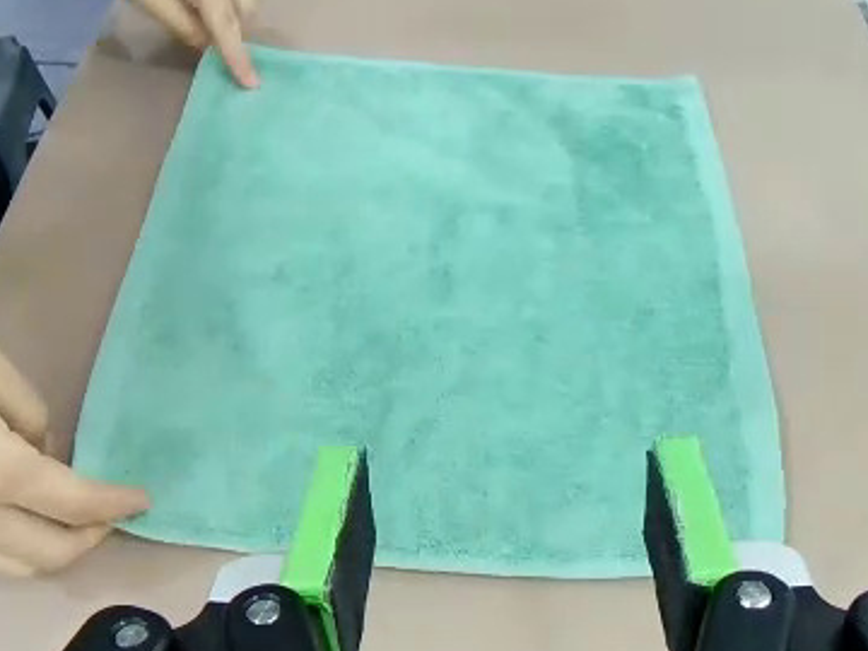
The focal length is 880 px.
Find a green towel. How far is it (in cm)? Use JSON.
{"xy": [471, 276], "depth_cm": 47.5}
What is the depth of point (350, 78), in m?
0.567
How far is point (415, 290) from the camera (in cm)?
46.6
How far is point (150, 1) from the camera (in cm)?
51.0
